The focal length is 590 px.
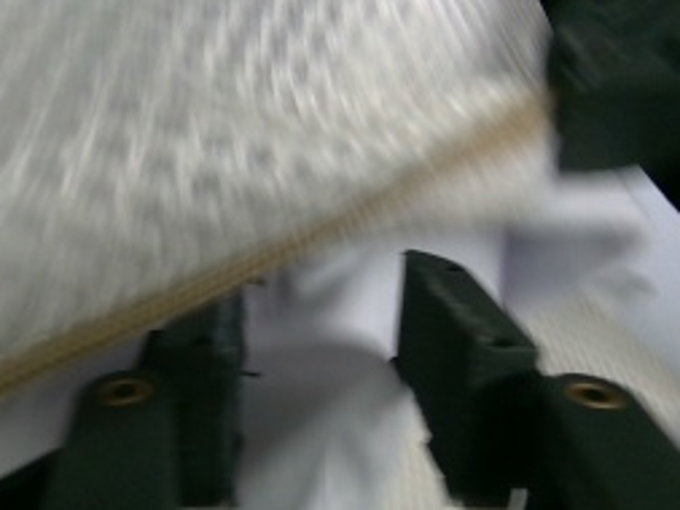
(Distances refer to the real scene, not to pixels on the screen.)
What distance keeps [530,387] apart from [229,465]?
40 mm

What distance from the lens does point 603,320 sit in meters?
0.253

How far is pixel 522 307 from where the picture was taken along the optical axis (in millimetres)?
230

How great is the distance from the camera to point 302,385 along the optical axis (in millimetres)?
153

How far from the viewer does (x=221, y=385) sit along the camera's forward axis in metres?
0.073

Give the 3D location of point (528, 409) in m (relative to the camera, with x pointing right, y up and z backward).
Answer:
(0.023, -0.019, -0.075)

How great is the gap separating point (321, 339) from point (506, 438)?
0.298ft

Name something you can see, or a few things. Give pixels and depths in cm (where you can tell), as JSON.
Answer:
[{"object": "beige zipper", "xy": [240, 275]}, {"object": "white cloth", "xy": [321, 436], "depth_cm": 15.2}]

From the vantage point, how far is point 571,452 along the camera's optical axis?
6.3 centimetres

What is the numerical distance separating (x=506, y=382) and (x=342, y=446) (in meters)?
0.086

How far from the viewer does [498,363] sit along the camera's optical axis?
7.6 centimetres

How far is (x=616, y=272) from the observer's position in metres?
0.277

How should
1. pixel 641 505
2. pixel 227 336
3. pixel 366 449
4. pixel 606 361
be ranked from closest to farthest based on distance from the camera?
pixel 641 505, pixel 227 336, pixel 366 449, pixel 606 361

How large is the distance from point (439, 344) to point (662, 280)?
249mm

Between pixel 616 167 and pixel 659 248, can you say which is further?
pixel 659 248

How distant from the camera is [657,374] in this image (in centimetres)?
25.6

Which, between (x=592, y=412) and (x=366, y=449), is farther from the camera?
(x=366, y=449)

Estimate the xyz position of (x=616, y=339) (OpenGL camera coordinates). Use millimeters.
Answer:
(112, -35, -252)
